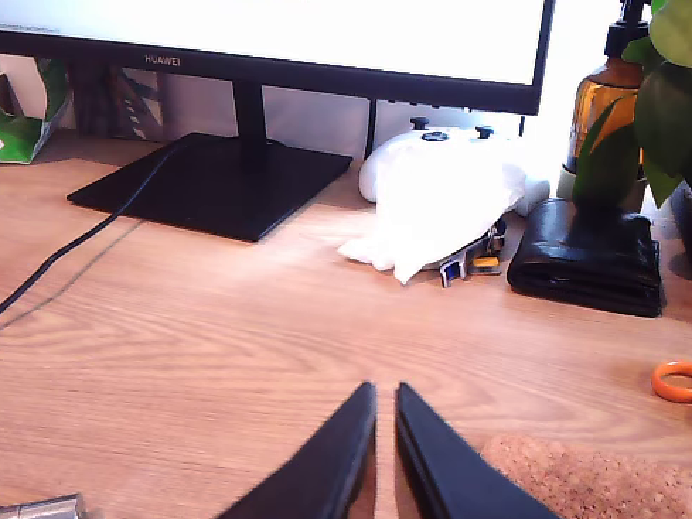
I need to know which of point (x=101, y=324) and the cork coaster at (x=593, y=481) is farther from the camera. Point (x=101, y=324).
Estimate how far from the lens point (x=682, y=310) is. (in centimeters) 43.3 cm.
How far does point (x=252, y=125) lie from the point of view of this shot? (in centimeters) 59.8 cm.
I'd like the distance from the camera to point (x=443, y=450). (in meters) 0.099 m.
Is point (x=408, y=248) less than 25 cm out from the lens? No.
